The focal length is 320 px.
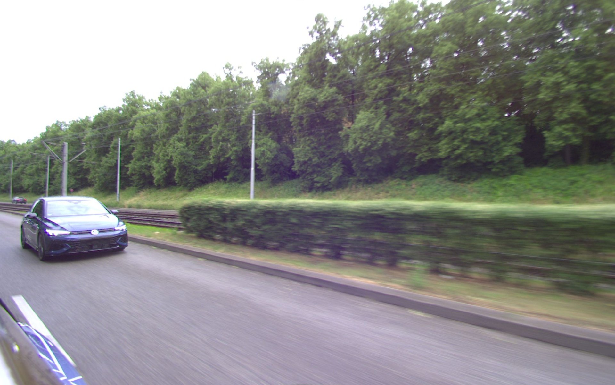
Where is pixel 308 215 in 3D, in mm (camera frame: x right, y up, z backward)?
(127, -538, -7341)

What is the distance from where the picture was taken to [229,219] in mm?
9093

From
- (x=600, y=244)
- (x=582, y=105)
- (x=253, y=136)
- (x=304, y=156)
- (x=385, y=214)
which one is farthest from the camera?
(x=253, y=136)

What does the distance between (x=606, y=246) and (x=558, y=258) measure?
0.55 meters

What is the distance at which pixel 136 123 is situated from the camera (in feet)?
177

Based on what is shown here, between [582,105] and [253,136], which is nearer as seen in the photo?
[582,105]

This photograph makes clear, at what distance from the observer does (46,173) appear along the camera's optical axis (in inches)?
2969

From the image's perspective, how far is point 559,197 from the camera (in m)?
20.0

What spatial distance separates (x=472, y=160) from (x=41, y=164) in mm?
92440

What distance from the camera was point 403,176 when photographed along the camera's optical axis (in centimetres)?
2879

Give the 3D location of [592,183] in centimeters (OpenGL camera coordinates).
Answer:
(1826, 49, -2012)

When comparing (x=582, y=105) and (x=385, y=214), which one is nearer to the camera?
(x=385, y=214)

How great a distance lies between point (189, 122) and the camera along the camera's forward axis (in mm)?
45769

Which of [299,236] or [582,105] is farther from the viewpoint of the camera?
[582,105]

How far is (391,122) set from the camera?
28.2m

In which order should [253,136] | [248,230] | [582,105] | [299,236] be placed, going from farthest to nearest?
[253,136] → [582,105] → [248,230] → [299,236]

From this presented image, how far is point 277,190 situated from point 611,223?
104 feet

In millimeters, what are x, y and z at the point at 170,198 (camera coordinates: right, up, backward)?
(-18509, -933, -44634)

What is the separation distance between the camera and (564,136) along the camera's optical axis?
69.1 feet

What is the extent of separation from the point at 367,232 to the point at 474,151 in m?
21.2

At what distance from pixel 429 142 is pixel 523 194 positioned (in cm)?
809

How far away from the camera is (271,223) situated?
8157mm

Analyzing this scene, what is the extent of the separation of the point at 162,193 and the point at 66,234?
135 ft
